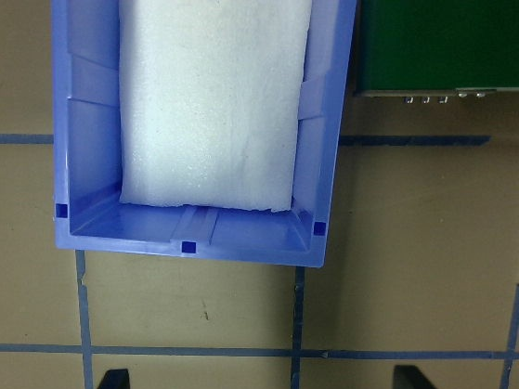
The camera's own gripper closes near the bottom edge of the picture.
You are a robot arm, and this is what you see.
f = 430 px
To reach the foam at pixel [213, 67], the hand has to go left.
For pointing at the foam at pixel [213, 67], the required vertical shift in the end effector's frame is up.
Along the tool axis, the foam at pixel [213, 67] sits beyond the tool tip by 24.2 centimetres.
